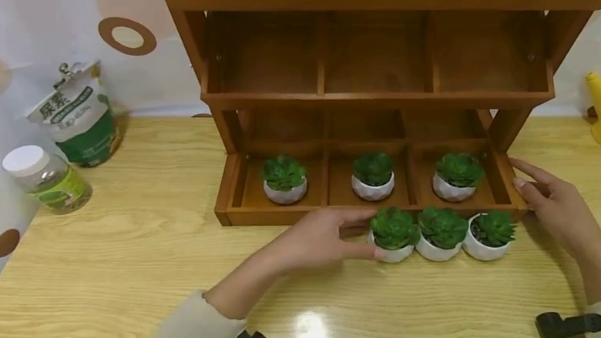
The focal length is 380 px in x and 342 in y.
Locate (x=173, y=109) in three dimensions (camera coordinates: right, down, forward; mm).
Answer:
(-226, -120, 706)

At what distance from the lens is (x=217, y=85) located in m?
0.482

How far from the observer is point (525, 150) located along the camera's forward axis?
1.962ft

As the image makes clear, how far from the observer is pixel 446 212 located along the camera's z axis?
48.6cm

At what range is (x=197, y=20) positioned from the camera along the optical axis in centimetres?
43.7

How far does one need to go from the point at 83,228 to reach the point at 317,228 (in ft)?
1.171

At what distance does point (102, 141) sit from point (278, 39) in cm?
34.8

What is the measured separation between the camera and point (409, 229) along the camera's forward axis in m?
0.480

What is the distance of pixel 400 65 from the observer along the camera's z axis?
1.479ft

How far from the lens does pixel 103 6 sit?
51.4cm

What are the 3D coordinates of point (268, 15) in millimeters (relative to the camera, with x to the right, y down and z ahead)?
(-40, -213, 466)

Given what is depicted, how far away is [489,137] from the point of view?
564 millimetres

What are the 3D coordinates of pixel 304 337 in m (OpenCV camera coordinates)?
(0.006, 0.216, 0.465)

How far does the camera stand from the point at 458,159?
0.531 meters
